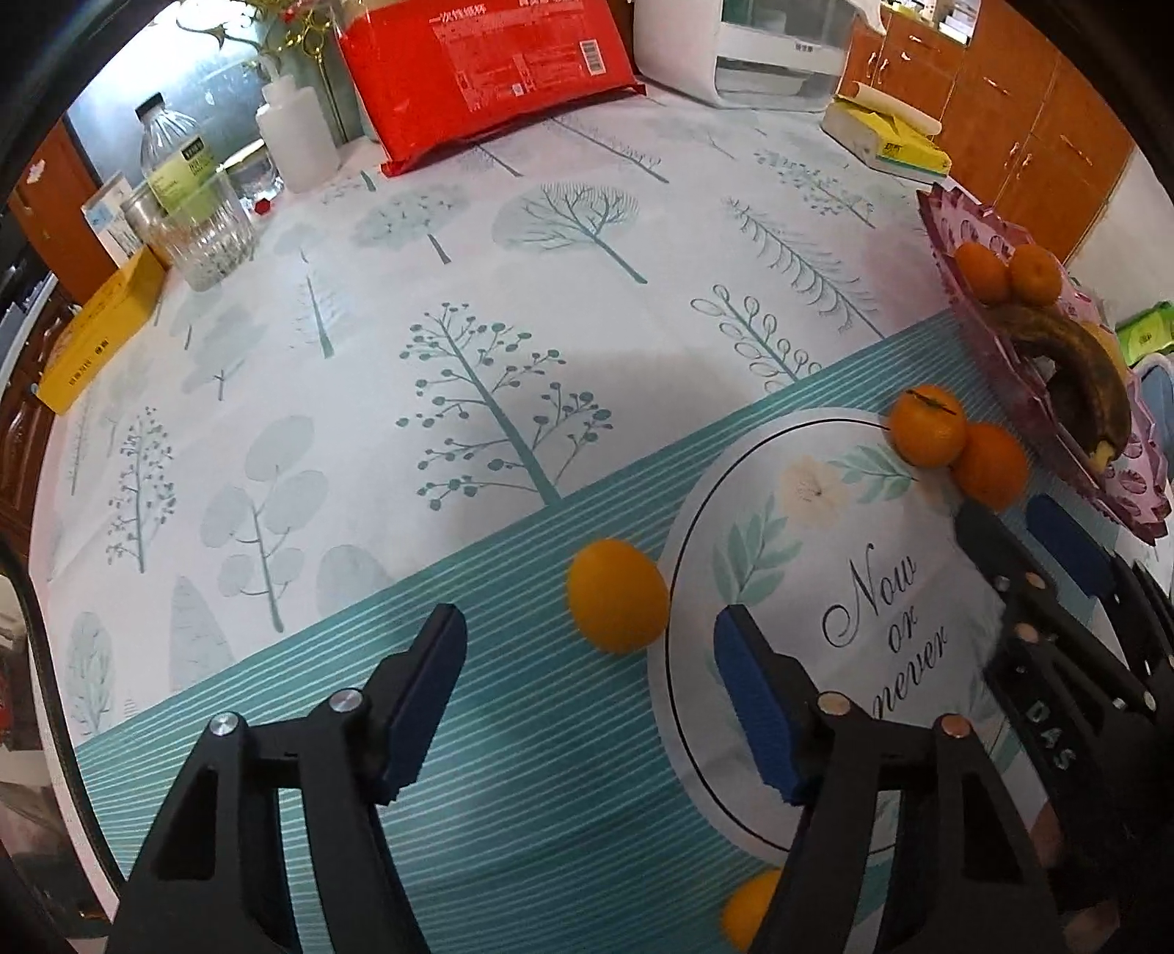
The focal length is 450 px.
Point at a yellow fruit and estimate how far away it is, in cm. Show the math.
Pixel: (617, 594)
Endpoints: (590, 544), (642, 647)
Apparent span = sqrt((642 - 590)^2 + (647 - 544)^2) = 115 px
Actual span: about 3.6 cm
Distance = focal length * actual span / apparent span = 450 * 3.6 / 115 = 14.1 cm
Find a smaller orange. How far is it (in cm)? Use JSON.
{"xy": [927, 419], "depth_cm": 15.3}
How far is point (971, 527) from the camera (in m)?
0.117
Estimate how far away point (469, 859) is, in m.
0.120
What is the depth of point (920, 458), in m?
0.162
